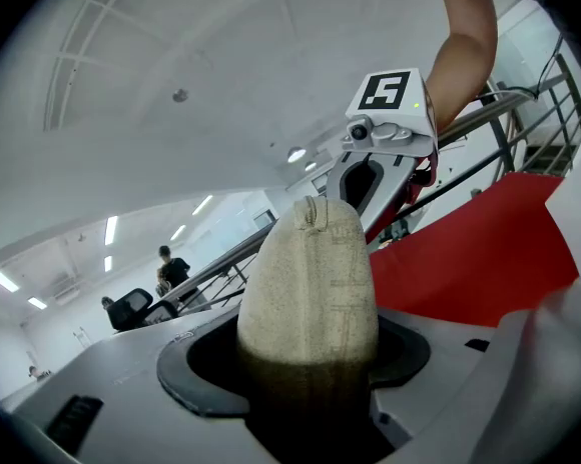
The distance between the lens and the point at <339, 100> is 166.1 inches.
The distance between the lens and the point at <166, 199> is 91.6 inches.
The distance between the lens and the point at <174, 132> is 88.2 inches.
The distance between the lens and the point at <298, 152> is 161.4 inches.
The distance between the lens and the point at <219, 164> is 132.6 inches.
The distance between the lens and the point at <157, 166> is 82.8 inches.
